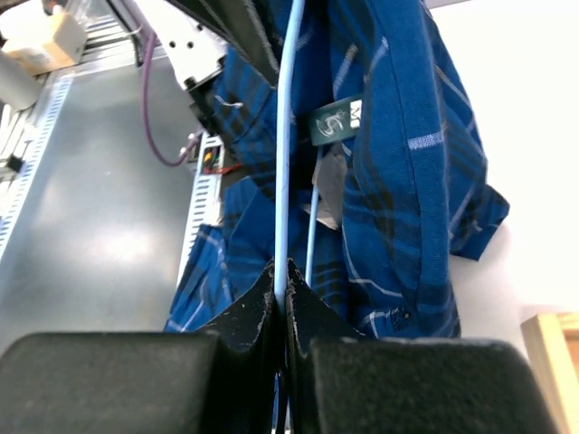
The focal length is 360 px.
Of the two, pixel column 205, row 263 and pixel column 374, row 43, the farther is pixel column 205, row 263.
The camera depth at pixel column 333, row 127 is 14.9 centimeters.
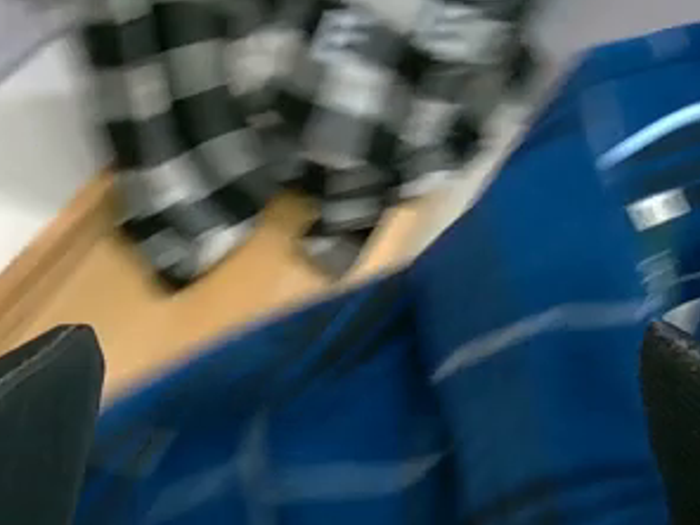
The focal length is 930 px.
The camera depth at pixel column 83, row 192 is 69.1 centimeters.
